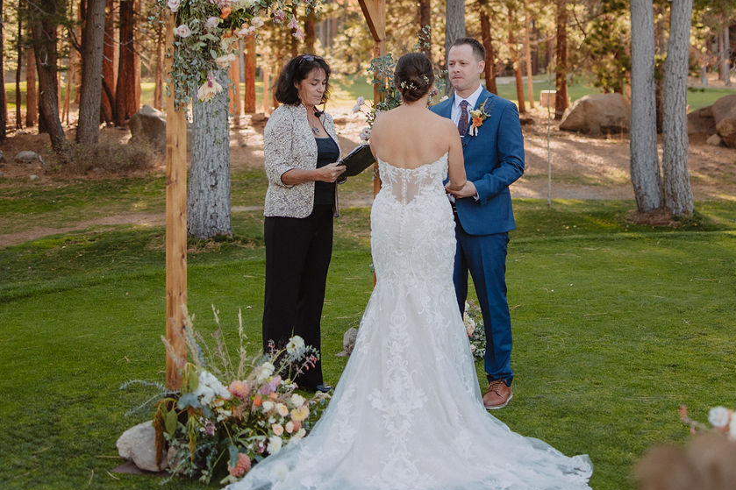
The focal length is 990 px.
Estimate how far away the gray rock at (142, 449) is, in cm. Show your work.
Edge pixels: (143, 422), (152, 472)
Physical size ≈ 23.9 cm
Apparent size = √((152 − 143)² + (472 − 422)²) = 51 px
Depth = focal length × physical size ÷ apparent size = 990 × 23.9 ÷ 51 = 463.9 cm
